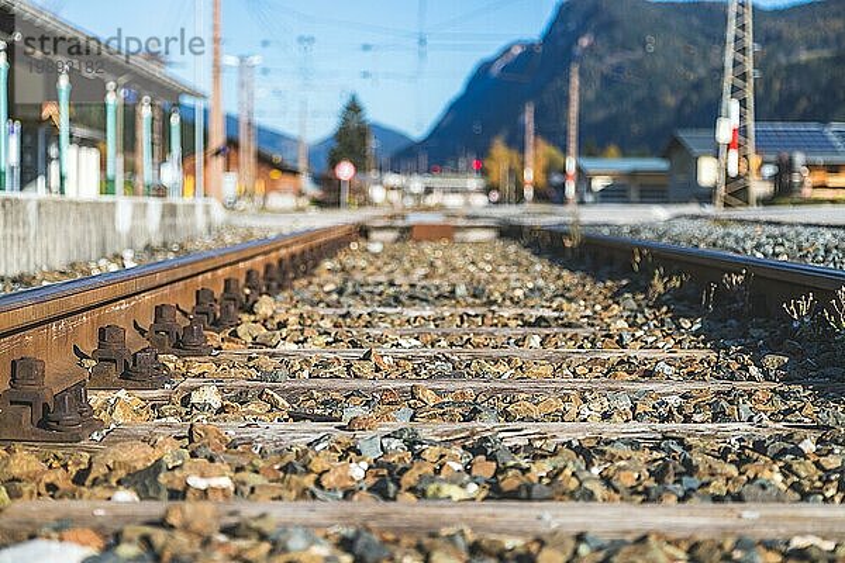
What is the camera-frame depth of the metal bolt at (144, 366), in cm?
421.9
